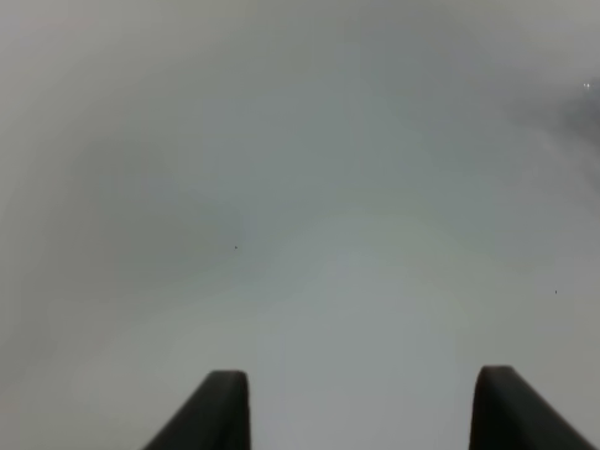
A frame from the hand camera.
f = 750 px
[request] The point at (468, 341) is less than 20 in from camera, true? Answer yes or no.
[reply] yes
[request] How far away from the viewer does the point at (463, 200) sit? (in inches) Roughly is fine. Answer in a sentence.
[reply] Relative to the camera, the point at (463, 200) sits at a depth of 17 in.
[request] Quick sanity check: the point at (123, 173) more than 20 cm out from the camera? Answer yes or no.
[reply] yes
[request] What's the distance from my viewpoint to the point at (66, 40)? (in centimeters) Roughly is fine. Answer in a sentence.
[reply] The point at (66, 40) has a depth from the camera of 51 cm.
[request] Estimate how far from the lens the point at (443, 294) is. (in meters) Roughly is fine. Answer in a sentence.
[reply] Measured from the camera, the point at (443, 294) is 0.38 m away.
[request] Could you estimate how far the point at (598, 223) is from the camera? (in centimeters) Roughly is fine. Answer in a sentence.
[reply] From where the picture was taken, the point at (598, 223) is about 41 cm away.
